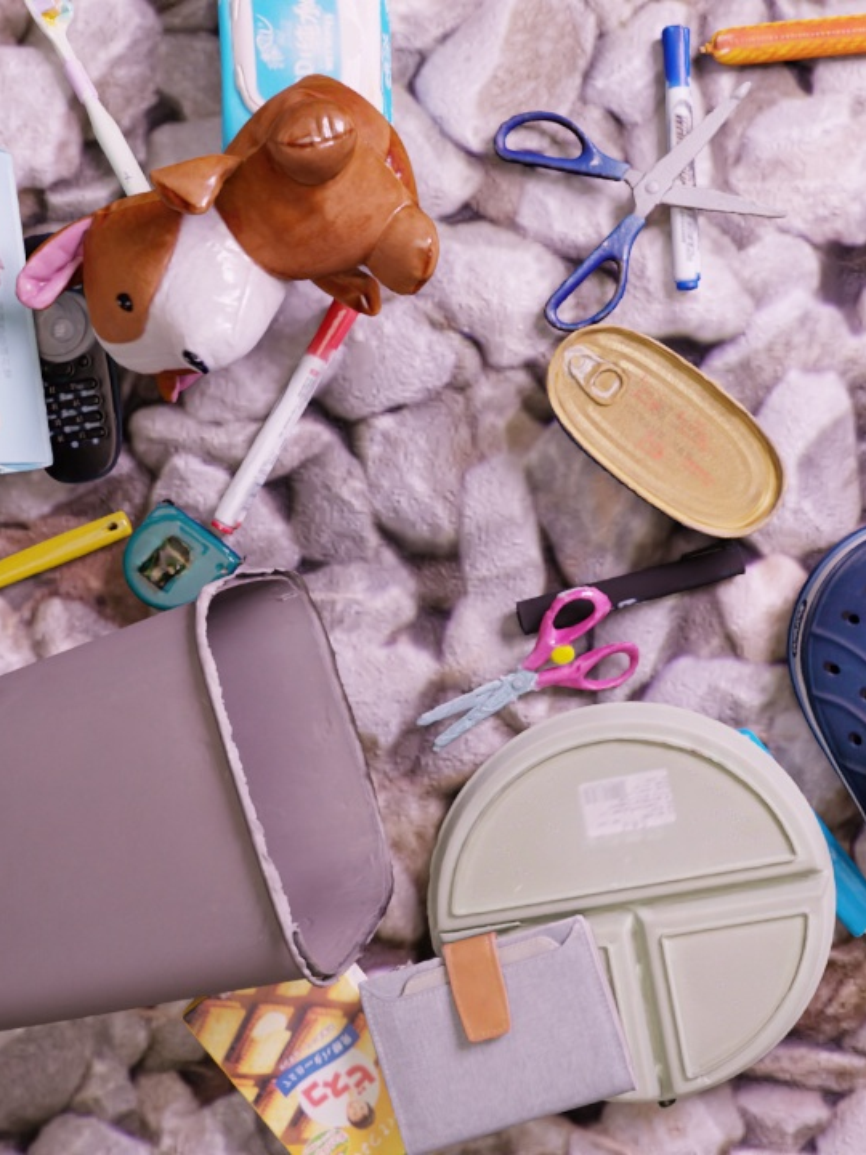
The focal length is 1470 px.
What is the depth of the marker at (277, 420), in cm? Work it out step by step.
Edge pixels: (347, 307), (217, 533)
Real size across the line of sight ≈ 14.5 cm
Size in the image = √((347 − 217)² + (533 − 307)²) = 261 px
Distance = focal length × real size ÷ size in the image = 1470 × 14.5 ÷ 261 = 81.7 cm
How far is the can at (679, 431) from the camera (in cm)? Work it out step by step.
Edge pixels: (558, 344), (770, 518)
Real size across the line of sight ≈ 15.2 cm
Size in the image = √((770 − 558)² + (518 − 344)²) = 274 px
Distance = focal length × real size ÷ size in the image = 1470 × 15.2 ÷ 274 = 81.5 cm
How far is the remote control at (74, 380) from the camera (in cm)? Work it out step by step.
Edge pixels: (73, 279), (89, 482)
Real size across the line of sight ≈ 11.1 cm
Size in the image = √((89 − 73)² + (482 − 279)²) = 204 px
Distance = focal length × real size ÷ size in the image = 1470 × 11.1 ÷ 204 = 80.0 cm
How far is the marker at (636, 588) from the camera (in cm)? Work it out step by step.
Edge pixels: (517, 623), (754, 551)
Real size across the line of sight ≈ 14.0 cm
Size in the image = √((754 − 517)² + (623 − 551)²) = 248 px
Distance = focal length × real size ÷ size in the image = 1470 × 14.0 ÷ 248 = 83.0 cm
